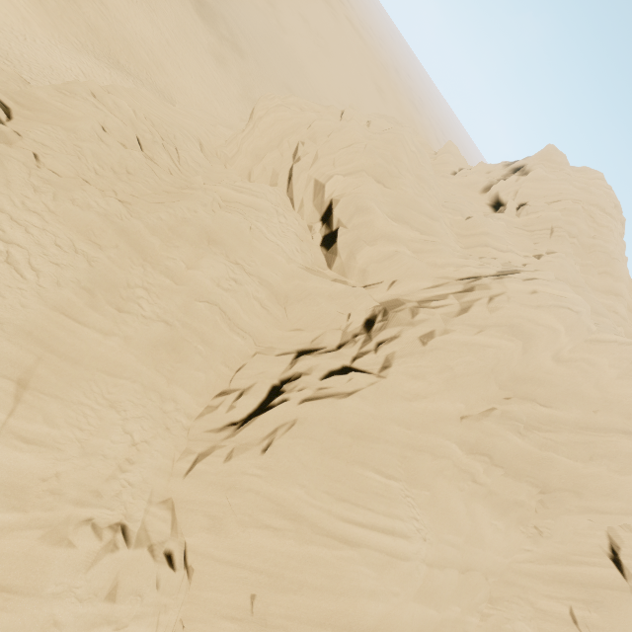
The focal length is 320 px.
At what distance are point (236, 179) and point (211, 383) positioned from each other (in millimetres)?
13459

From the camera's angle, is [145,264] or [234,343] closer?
[145,264]

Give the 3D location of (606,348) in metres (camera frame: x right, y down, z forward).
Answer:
(11.88, 1.31, 12.91)

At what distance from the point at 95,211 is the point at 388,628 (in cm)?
1702

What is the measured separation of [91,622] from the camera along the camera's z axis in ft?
25.8

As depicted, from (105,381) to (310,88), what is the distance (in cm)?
8418

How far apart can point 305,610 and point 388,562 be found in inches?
113

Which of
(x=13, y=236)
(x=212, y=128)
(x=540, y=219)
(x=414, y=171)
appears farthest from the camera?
(x=212, y=128)

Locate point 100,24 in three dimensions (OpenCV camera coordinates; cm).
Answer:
(-2062, -2789, 3020)

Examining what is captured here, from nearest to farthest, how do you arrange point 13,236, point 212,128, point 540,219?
point 13,236, point 540,219, point 212,128

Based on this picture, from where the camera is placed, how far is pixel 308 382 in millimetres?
12523

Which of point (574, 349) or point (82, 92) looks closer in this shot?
point (574, 349)

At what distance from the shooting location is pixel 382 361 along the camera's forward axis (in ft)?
41.2

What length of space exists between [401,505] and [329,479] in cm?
272

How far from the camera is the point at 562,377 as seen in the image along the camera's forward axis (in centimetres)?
1341

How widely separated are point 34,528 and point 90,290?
688 cm

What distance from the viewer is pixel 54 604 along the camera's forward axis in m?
7.59

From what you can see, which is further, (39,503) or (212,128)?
(212,128)

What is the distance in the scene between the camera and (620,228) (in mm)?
21734

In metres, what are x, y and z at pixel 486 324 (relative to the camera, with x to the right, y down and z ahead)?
(6.30, 0.31, 11.68)

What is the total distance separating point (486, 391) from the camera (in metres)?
12.6

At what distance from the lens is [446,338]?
1148 cm

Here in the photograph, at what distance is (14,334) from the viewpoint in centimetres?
886
